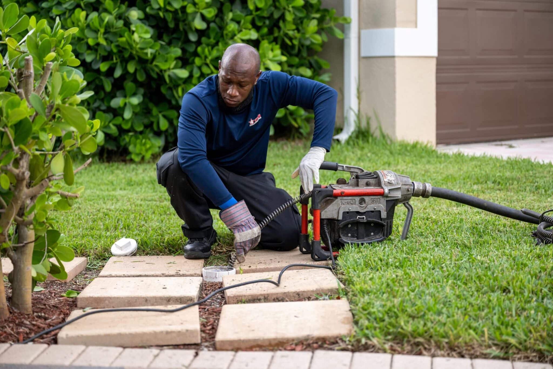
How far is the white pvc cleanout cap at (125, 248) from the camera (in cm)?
356.4
